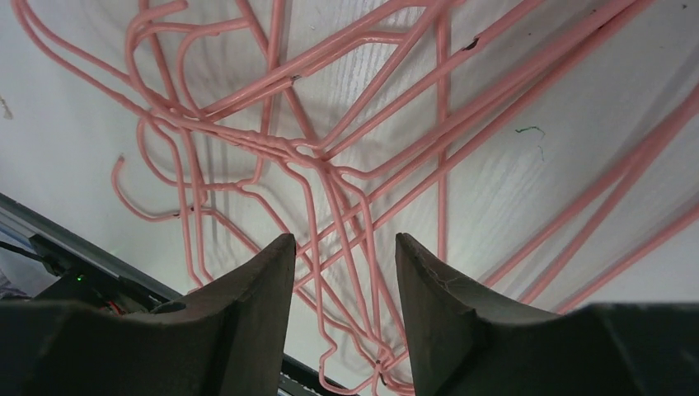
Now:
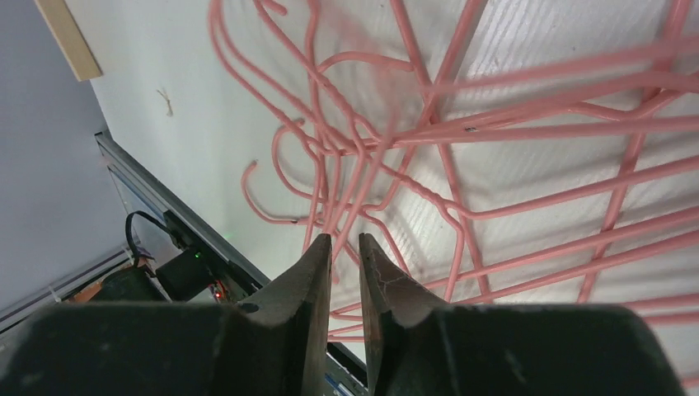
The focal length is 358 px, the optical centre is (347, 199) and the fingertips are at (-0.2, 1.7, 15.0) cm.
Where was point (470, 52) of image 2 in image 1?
[294, 3]
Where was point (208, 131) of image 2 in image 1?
[63, 132]
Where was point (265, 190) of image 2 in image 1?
[142, 187]
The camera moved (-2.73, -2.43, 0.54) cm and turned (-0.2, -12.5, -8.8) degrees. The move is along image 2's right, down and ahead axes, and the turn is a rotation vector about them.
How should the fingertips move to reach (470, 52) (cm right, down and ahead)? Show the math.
In image 1: (294, 3)
Lens distortion: small
Corrected for the turn = (294, 3) rotated by (0.2, 12.5, 8.8) degrees = (403, 1)
Parallax in x = 403 - 470 = -67 px
Pixels from centre = 403 - 347 = 56 px
Depth = (focal length * move right - pixels from centre * move ahead) / parallax = (358 * (-2.73) - 56 * 0.54) / (-67) = (-977.34 - 30.24) / (-67) = -1007.58 / (-67) = 15.0 cm
Right of the camera = (x - centre x) * depth / focal length = (470 - 347) * 15.0 / 358 = 5.2 cm
Down from the camera = (y - centre y) * depth / focal length = (52 - 199) * 15.0 / 358 = -6.2 cm
Offset = (right, down, depth) - fingertips = (5.2, -6.2, 15.0) - (-0.2, 1.7, 15.0) = (5.4, -7.9, 0.0) cm
Would the fingertips close on that exact spot? no
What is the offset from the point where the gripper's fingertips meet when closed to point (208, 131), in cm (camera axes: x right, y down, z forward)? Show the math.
In image 1: (63, 132)
Lens distortion: small, but the shift is too small to rely on once the turn is undone
Depth by eye ≈ 33.6 cm
Right of the camera = (x - centre x) * depth / focal length = (208 - 347) * 33.6 / 358 = -13.0 cm
Down from the camera = (y - centre y) * depth / focal length = (131 - 199) * 33.6 / 358 = -6.4 cm
Offset = (right, down, depth) - fingertips = (-13.0, -6.4, 33.6) - (-0.2, 1.7, 15.0) = (-12.8, -8.1, 18.6) cm
Would the fingertips close on that exact spot? no
